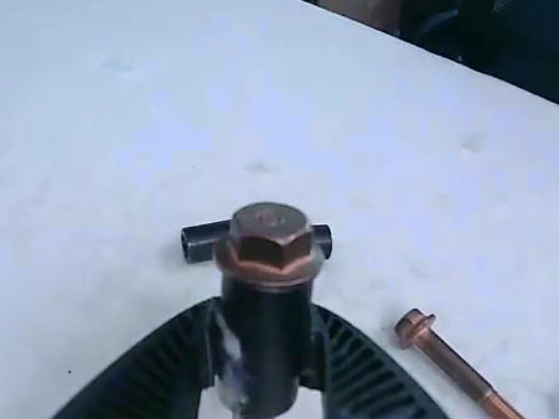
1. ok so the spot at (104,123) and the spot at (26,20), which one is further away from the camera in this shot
spot at (26,20)
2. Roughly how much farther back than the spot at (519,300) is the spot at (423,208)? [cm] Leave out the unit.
4.7
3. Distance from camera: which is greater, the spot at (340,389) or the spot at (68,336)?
spot at (68,336)
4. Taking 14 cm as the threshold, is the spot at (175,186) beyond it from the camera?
yes
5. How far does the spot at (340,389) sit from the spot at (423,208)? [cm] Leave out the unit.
24.8
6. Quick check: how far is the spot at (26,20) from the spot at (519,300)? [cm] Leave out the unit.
42.0
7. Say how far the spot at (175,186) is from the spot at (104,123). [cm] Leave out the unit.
7.8
